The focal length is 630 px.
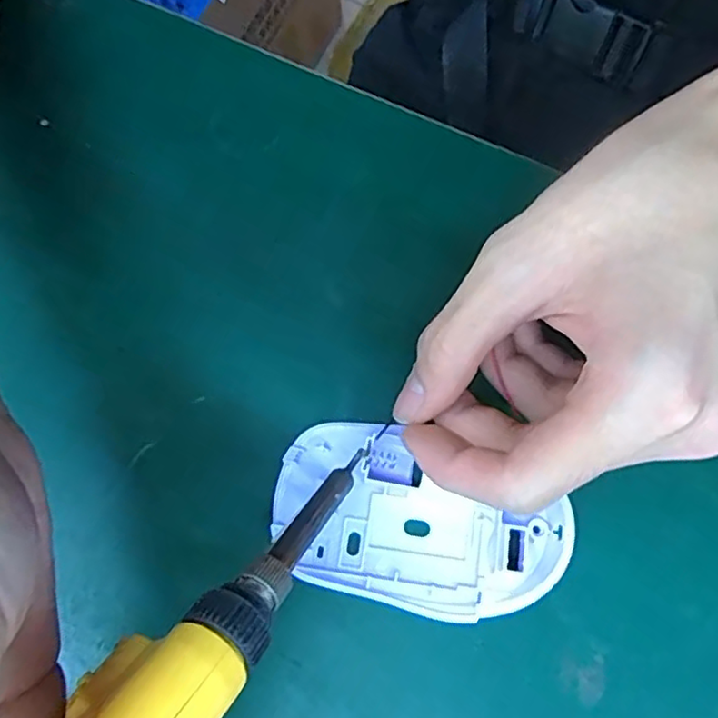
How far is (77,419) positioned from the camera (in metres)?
0.234

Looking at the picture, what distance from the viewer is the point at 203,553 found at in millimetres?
215

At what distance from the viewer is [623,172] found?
16.8 cm

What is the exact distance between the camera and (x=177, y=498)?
0.733 ft

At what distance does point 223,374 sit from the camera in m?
0.240

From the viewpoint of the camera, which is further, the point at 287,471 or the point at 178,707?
the point at 287,471

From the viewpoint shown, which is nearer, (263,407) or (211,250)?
(263,407)

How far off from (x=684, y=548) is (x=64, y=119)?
0.297 meters

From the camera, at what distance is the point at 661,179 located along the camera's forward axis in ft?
0.538

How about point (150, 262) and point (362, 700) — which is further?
point (150, 262)

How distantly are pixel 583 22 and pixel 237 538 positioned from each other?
0.931ft

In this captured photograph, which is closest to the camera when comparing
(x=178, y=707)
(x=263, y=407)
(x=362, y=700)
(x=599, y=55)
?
(x=178, y=707)

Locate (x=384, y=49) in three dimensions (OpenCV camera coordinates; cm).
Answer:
(1.6, -19.0, 38.9)

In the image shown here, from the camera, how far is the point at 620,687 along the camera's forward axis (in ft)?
0.658

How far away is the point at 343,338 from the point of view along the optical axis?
0.799 feet

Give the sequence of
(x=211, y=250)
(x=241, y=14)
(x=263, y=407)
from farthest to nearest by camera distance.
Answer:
(x=241, y=14)
(x=211, y=250)
(x=263, y=407)

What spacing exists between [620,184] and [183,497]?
0.562 feet

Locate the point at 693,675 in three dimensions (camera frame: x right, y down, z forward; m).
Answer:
(0.106, 0.100, 0.201)

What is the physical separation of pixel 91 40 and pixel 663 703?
0.343 m

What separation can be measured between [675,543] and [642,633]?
0.104 feet

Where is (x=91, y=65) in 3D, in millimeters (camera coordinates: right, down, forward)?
(-120, -131, 284)

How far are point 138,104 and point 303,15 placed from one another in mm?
844

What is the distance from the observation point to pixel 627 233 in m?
0.165
